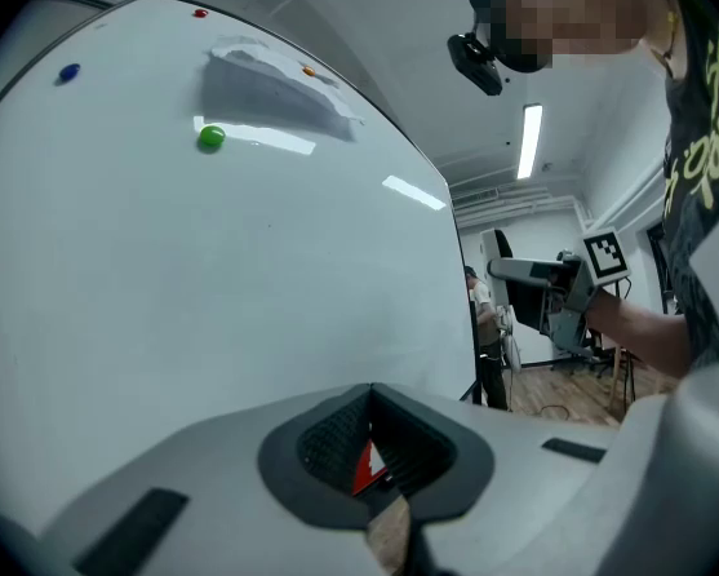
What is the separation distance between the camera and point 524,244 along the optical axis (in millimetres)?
3110

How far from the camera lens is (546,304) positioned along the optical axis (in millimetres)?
206

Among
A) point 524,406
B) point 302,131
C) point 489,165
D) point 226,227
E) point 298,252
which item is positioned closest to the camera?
point 226,227

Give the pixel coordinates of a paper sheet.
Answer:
(278, 66)

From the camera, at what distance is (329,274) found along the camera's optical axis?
25.2cm

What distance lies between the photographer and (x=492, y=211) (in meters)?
3.214

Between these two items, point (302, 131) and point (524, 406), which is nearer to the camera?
point (302, 131)

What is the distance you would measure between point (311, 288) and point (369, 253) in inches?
5.07

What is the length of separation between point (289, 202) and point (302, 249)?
6.5cm

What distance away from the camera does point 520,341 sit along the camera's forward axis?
9.479 ft

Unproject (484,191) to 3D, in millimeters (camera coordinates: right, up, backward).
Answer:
(2389, 1865, -3112)

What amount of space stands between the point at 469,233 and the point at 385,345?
4.366 meters

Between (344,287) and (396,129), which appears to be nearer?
(344,287)

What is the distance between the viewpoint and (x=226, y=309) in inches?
6.27

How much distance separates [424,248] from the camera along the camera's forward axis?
0.473m

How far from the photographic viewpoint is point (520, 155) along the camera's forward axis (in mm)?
1821

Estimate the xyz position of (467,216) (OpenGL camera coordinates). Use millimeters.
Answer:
(2195, 1471, -3504)

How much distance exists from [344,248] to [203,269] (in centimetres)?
18.0
